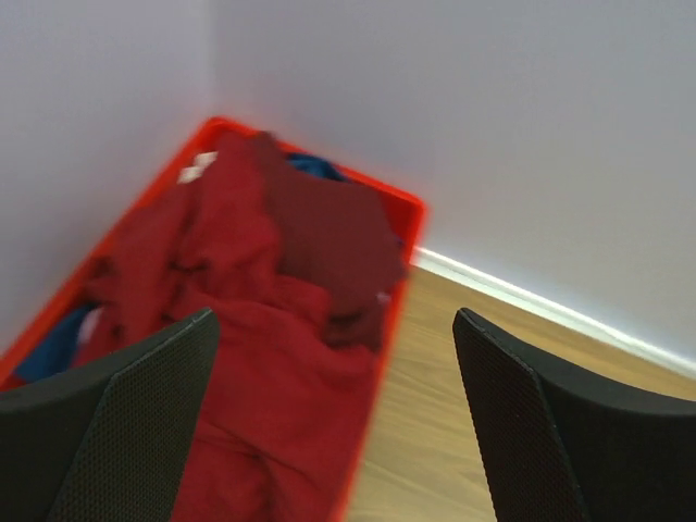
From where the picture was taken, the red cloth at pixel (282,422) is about 284 millimeters away.
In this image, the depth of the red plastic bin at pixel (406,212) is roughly 525 millimeters.
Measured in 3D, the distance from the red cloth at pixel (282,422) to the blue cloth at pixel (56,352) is 203 millimeters.
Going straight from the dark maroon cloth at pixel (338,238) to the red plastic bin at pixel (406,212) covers 159 millimeters.
